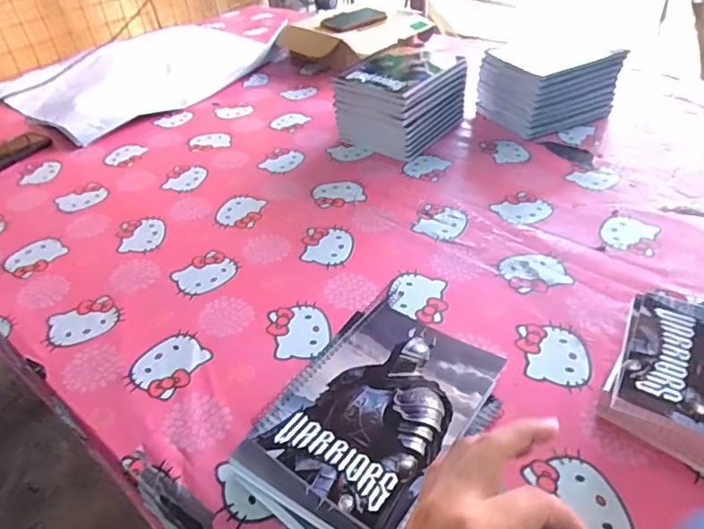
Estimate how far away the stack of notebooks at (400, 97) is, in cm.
90.8
